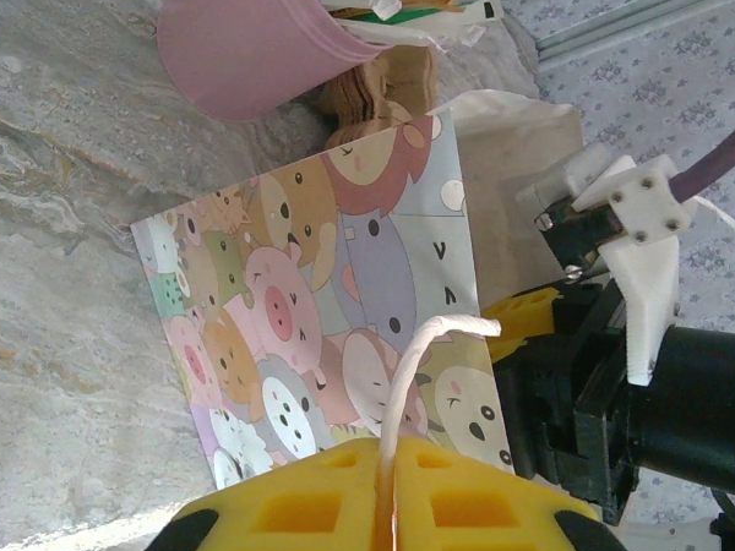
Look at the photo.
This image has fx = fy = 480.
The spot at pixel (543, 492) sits 0.066 m from the camera.
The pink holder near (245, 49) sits 0.310 m from the camera.
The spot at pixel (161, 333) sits 0.345 m from the camera.
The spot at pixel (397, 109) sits 0.423 m from the camera.
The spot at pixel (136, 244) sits 0.336 m from the camera.
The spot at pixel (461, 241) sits 0.145 m from the camera.
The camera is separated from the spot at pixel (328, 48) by 0.291 m.
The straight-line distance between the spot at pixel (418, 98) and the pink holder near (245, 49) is 0.197 m.
